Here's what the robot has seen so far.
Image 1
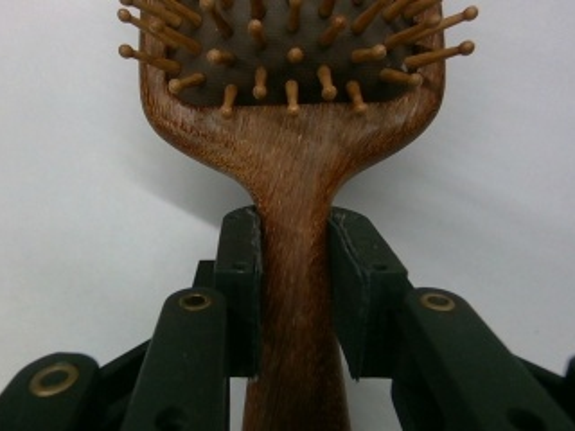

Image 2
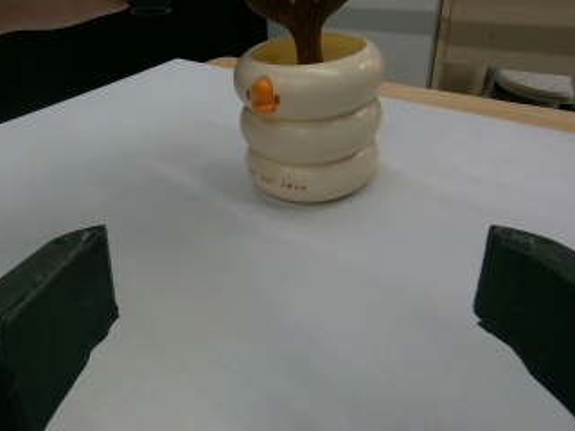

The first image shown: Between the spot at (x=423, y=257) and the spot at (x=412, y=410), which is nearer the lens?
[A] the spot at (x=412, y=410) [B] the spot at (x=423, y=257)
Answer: A
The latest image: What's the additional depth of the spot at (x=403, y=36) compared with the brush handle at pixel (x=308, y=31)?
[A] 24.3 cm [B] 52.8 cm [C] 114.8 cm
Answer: C
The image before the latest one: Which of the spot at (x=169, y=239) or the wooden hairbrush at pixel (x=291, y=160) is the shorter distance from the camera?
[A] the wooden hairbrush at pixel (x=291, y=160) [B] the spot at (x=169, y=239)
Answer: A
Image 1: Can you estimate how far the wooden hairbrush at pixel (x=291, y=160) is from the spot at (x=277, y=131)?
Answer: 0.8 cm
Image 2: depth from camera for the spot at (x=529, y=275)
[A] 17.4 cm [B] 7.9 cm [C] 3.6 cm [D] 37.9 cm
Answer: B
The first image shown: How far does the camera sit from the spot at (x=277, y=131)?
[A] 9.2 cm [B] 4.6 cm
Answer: A
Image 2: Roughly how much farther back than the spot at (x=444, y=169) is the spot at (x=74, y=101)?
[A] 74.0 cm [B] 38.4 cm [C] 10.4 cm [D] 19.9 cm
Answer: D
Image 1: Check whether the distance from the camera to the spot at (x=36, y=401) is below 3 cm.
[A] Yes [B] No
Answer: B
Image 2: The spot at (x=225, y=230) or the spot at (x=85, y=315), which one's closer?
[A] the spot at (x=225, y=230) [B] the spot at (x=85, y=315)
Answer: B
